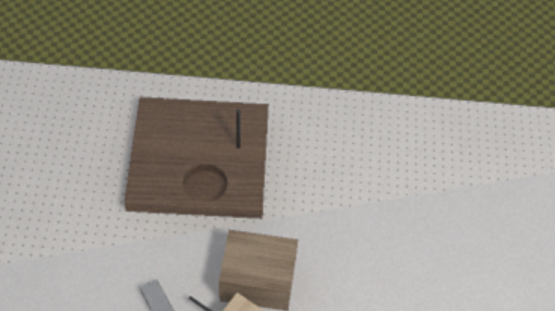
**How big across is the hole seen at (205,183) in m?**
0.048

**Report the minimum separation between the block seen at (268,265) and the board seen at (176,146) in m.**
0.040

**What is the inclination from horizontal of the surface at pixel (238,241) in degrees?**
0

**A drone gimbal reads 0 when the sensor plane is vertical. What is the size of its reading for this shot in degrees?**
56

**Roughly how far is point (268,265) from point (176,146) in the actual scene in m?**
0.188

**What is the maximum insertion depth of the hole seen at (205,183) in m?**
0.015

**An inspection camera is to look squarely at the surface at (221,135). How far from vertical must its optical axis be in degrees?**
0

